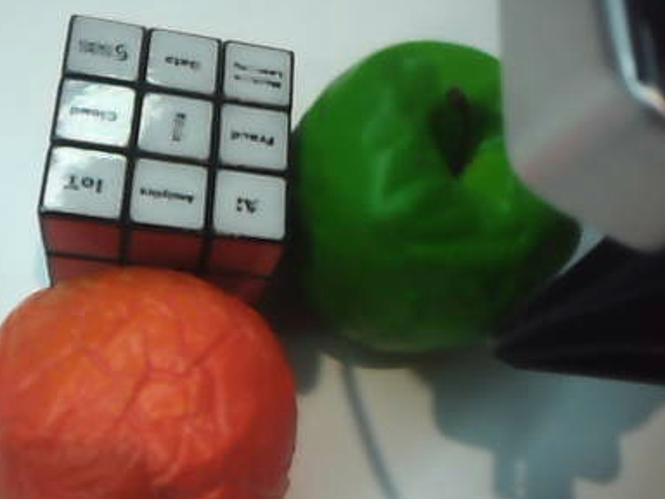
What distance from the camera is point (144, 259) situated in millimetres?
185

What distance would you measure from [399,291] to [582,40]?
0.110 metres

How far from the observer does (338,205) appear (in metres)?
0.190

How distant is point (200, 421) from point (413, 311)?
0.234ft

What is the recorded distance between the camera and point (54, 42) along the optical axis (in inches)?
10.09

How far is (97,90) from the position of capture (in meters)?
0.185

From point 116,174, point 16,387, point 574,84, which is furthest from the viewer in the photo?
point 116,174

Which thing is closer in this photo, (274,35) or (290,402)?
(290,402)

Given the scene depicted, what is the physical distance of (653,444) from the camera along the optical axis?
0.250 metres

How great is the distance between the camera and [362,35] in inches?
11.52

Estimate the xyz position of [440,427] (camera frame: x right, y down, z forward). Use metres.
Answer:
(0.032, 0.053, 0.233)

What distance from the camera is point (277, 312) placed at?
236mm

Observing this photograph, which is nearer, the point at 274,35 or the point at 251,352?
the point at 251,352

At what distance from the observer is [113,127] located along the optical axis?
0.182m

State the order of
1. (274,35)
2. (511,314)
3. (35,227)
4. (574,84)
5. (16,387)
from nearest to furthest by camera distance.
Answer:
(574,84) < (16,387) < (511,314) < (35,227) < (274,35)

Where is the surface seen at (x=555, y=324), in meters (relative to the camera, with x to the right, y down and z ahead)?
(0.050, 0.017, 0.182)

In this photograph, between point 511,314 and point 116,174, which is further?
point 511,314

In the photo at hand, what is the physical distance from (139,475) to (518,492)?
0.434ft

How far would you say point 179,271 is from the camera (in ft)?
0.568

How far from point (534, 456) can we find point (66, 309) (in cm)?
15.0

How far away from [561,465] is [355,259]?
0.331 feet

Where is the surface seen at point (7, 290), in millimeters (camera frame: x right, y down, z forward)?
(-92, 11, 216)
